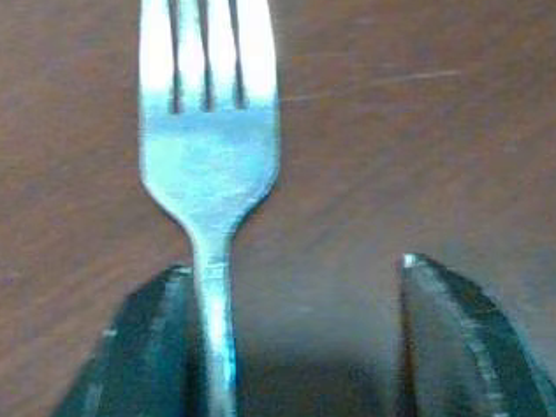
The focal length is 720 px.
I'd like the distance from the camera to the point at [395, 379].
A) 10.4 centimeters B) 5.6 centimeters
A
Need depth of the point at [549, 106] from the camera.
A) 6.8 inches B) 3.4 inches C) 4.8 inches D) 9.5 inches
C
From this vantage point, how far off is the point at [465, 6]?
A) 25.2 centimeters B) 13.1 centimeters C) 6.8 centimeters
B
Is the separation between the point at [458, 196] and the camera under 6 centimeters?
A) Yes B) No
B
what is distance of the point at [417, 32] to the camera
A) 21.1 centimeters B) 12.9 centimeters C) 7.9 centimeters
B
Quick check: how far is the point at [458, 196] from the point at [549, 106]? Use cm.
2.4 centimeters
